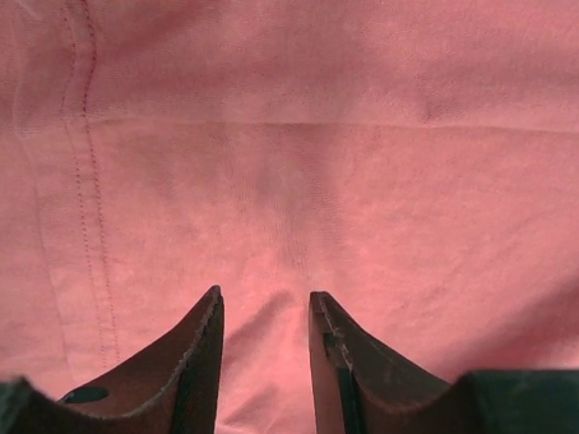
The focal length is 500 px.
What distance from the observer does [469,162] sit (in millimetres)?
179

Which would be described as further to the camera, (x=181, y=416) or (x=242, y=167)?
(x=242, y=167)

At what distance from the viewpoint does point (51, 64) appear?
149 millimetres

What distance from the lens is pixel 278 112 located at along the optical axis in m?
0.16

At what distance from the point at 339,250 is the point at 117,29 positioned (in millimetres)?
108

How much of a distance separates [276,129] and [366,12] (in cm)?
4.5

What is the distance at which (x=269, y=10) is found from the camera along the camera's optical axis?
14.7 centimetres

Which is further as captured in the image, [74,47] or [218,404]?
[218,404]

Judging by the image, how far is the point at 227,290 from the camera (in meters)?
0.20

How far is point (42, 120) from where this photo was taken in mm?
158

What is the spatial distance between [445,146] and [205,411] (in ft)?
0.40

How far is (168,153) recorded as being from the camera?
168 mm

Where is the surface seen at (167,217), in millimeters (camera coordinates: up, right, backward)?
(0, -44, -181)

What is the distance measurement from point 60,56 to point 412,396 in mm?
137

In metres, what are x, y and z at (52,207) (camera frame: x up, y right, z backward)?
(0.003, -0.083, -0.174)

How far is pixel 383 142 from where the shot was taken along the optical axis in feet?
0.57

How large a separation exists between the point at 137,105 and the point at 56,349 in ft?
0.38

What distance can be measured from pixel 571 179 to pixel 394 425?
172mm

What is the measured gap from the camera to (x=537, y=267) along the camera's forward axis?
20.7 cm

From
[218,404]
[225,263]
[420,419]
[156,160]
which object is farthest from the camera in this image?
[218,404]

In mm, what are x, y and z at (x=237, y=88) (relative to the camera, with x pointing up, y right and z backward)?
(40, -16, -158)

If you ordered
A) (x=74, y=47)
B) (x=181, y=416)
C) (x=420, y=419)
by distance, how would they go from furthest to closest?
(x=74, y=47)
(x=181, y=416)
(x=420, y=419)
